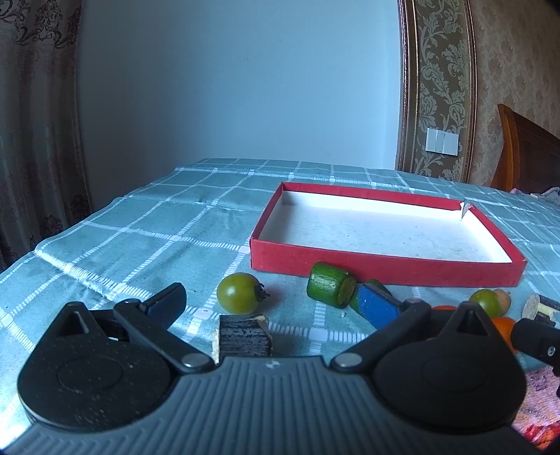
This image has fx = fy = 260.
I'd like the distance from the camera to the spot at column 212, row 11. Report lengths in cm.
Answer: 68.3 centimetres
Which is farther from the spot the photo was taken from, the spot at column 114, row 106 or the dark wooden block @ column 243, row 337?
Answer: the spot at column 114, row 106
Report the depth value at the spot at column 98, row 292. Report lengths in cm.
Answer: 19.7 centimetres
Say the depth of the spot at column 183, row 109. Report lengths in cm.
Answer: 82.3 centimetres
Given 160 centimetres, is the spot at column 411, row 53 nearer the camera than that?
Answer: yes
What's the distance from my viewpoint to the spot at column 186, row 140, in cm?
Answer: 86.9 centimetres
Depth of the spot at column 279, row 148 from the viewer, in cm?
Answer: 89.5 centimetres
